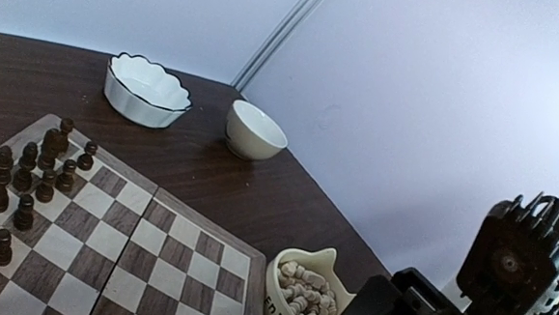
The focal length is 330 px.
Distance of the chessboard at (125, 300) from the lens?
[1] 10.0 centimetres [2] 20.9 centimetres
[2] 20.9 centimetres
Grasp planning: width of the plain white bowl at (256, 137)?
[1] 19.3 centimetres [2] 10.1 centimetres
[2] 10.1 centimetres
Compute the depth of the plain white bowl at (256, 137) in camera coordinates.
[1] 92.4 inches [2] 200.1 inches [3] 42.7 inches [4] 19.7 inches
[4] 19.7 inches
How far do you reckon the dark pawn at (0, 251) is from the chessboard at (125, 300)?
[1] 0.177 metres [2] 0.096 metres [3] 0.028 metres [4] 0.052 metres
[2] 0.096 metres
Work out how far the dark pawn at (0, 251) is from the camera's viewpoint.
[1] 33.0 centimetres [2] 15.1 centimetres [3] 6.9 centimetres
[2] 15.1 centimetres
